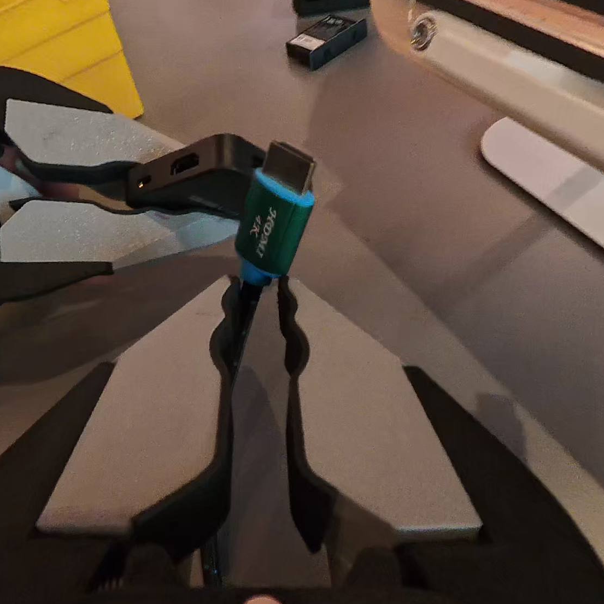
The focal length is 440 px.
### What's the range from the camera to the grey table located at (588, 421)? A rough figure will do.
Approximately 18 centimeters.

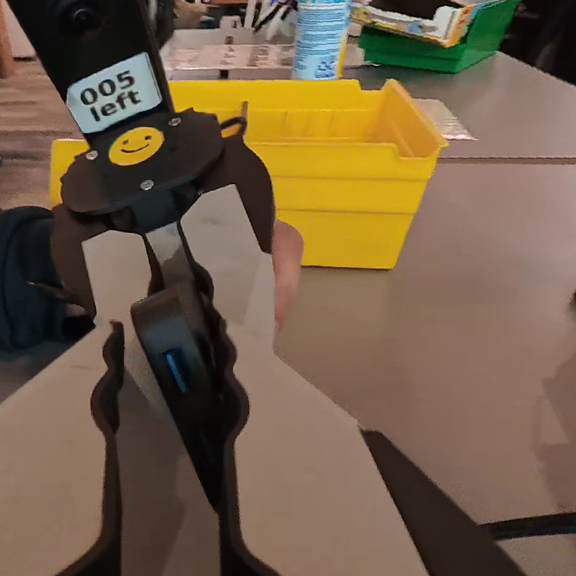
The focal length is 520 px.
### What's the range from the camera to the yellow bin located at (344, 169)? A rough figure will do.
Approximately 41 centimeters.

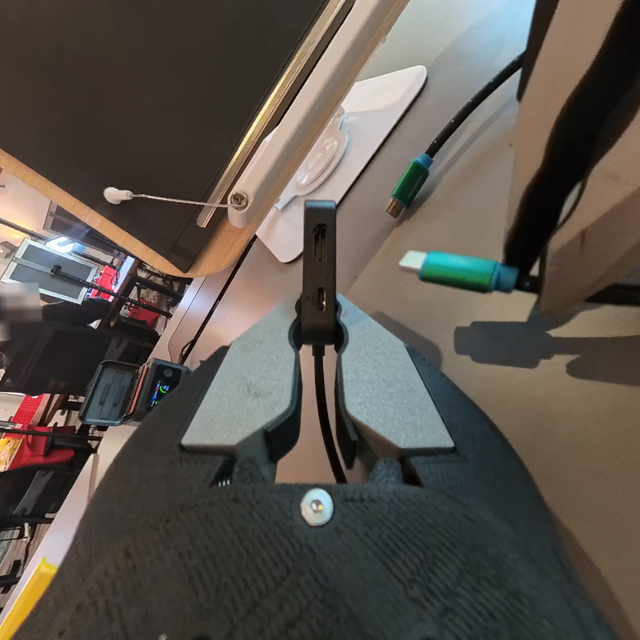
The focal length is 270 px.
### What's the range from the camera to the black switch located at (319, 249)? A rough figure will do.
Approximately 11 centimeters.

